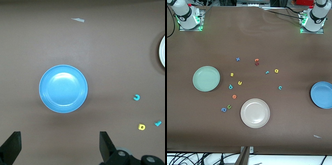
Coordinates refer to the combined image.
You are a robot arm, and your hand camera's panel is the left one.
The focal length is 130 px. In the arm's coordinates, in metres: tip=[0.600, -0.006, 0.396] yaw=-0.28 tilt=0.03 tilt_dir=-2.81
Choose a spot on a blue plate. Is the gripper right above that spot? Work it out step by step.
Blue plate: at (63, 88)
Spot straight below the gripper: (68, 88)
Gap right in the image ≈ -0.025 m
Gap up in the image ≈ 0.002 m
Image right, in the arm's axes = (cos(yaw), sin(yaw)) = (cos(-0.28), sin(-0.28)) = (0.961, -0.276)
Image up, in the arm's axes = (-sin(yaw), cos(yaw)) = (0.276, 0.961)
Move = gap right · image right + gap up · image up = -0.025 · (0.961, -0.276) + 0.002 · (0.276, 0.961) = (-0.023, 0.009) m
Goal = tip + move = (0.600, -0.006) + (-0.023, 0.009) = (0.577, 0.003) m
Length of the move = √((-0.023)² + 0.009²) = 0.025 m
Lined up (within 0.02 m)? 0.025 ≥ 0.02, so no
